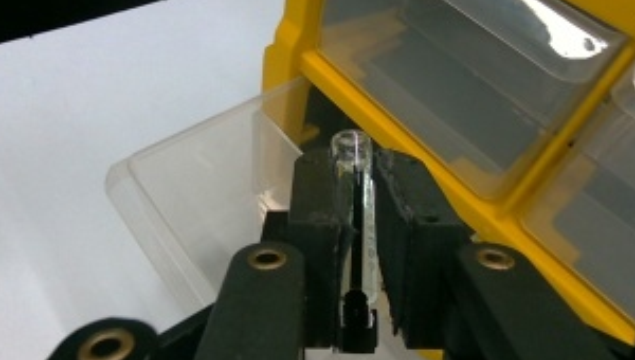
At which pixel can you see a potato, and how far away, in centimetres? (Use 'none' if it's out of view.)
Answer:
none
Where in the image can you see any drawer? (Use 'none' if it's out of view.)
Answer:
<208, 193>
